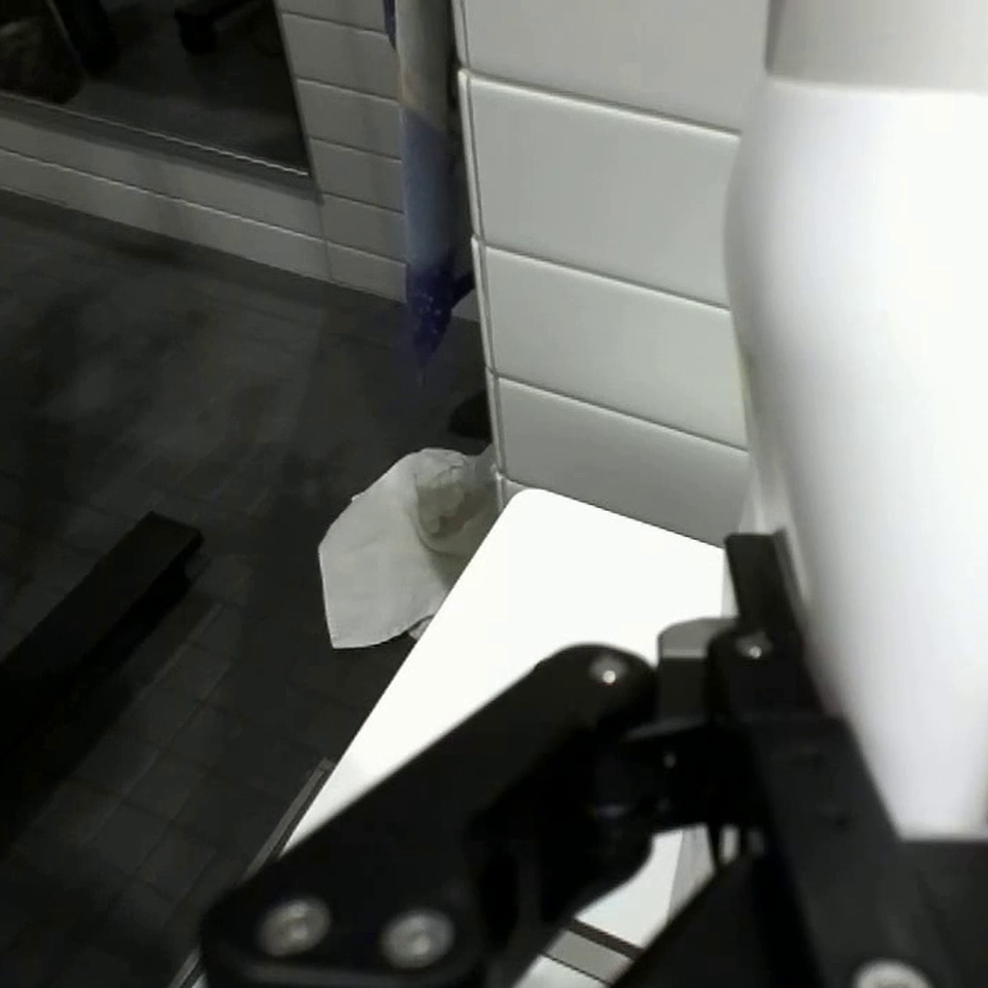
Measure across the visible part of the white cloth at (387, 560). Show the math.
Real span ≈ 23.6 cm
Opposite edges: (334, 646), (456, 453)
Span in pixels = √((456 - 334)² + (646 - 453)²) = 228 px
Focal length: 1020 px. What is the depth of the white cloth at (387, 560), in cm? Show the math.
Depth = focal length × real span / span in pixels = 1020 × 23.6 / 228 = 105.6 cm
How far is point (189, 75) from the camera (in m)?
1.847
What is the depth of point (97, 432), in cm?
119.9
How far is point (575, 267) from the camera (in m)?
0.421
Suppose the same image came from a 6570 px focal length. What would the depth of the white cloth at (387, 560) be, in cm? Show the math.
Depth = focal length × real span / span in pixels = 6570 × 23.6 / 228 = 680.1 cm
